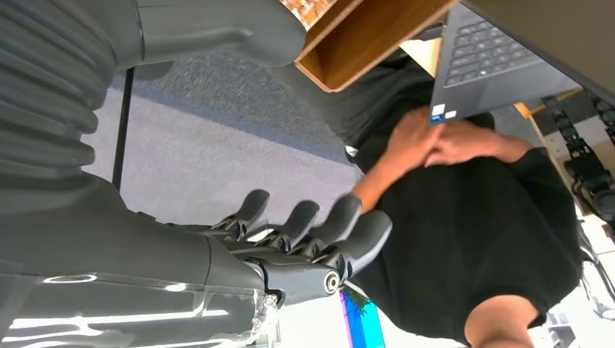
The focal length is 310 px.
The distance between the lens and point (x=456, y=135) is 52.2 centimeters.
The scene depth at point (x=539, y=296) is 47.7 centimeters.
The straight-line distance between point (x=351, y=19) and point (x=539, y=296) is 51.8 centimeters.
